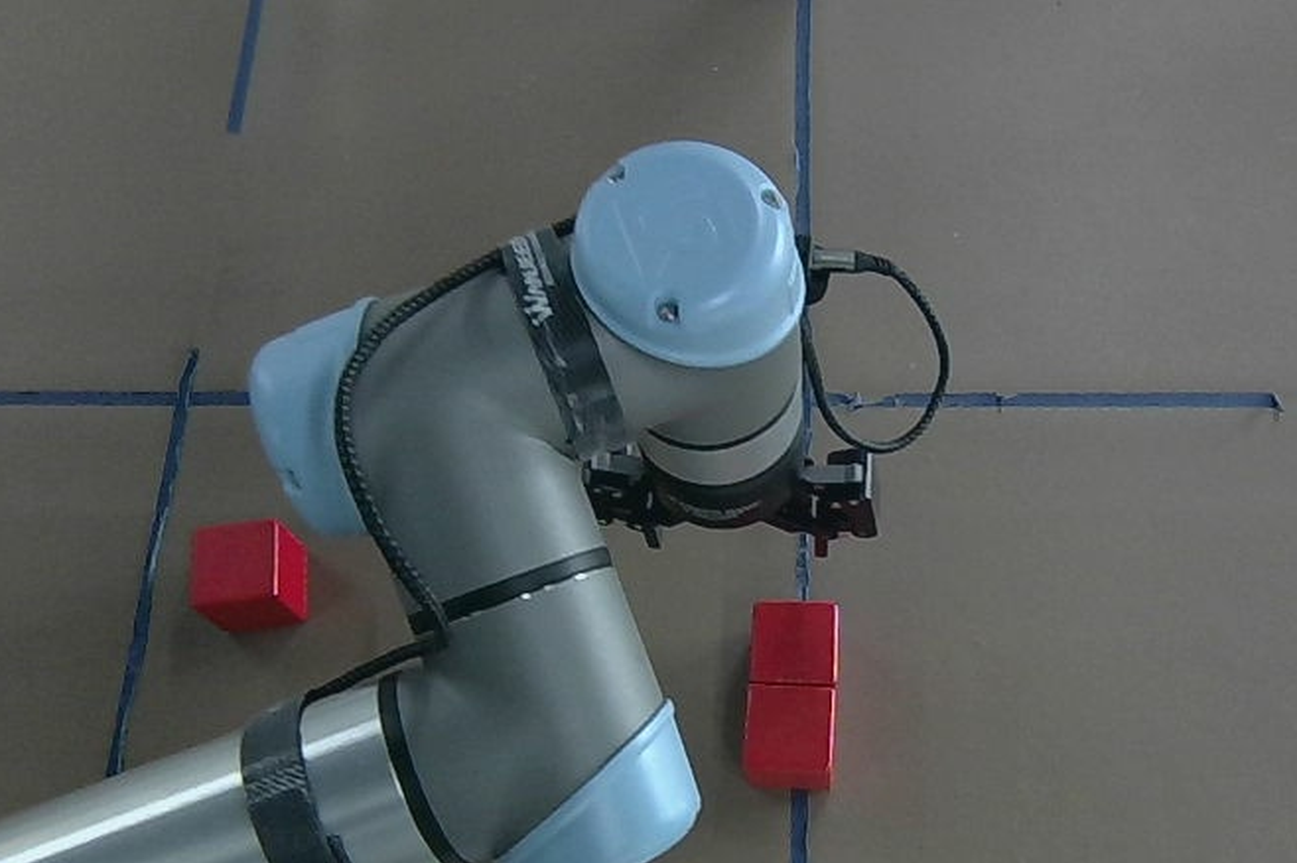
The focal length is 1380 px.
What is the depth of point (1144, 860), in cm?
79.2
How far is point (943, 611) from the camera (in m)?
0.849
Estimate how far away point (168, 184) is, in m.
0.948
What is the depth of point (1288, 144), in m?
0.973
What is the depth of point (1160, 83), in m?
0.986
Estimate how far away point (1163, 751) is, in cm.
81.8
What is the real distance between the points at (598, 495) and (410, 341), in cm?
22.5
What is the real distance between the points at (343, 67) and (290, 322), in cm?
20.7
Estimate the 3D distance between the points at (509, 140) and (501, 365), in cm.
56.5
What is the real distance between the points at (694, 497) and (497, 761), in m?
0.180
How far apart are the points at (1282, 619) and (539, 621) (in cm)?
53.7
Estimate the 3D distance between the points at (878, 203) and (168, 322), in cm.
48.0
